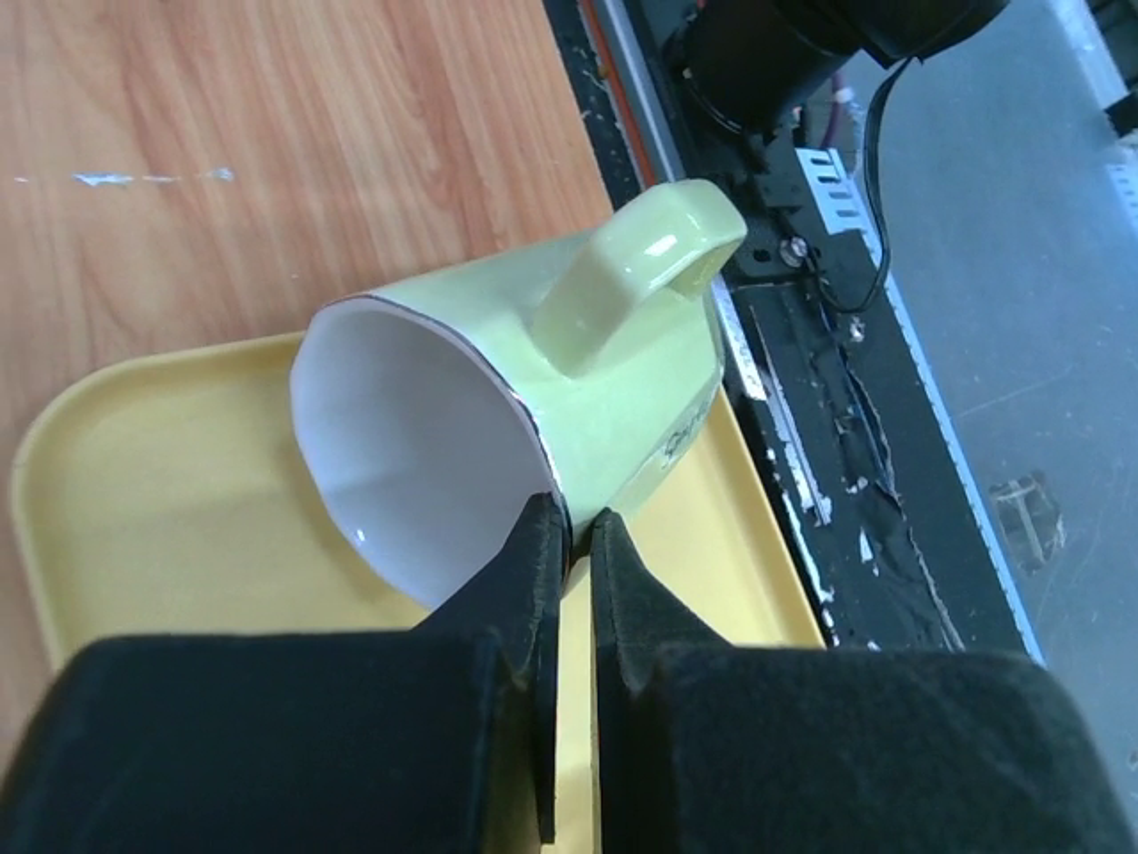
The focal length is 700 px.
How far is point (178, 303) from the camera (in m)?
0.200
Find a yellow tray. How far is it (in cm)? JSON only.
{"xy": [168, 515], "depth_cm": 18.1}
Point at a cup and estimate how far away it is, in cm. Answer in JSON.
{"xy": [555, 365], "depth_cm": 13.6}
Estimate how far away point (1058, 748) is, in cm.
3.1
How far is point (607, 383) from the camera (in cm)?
14.4
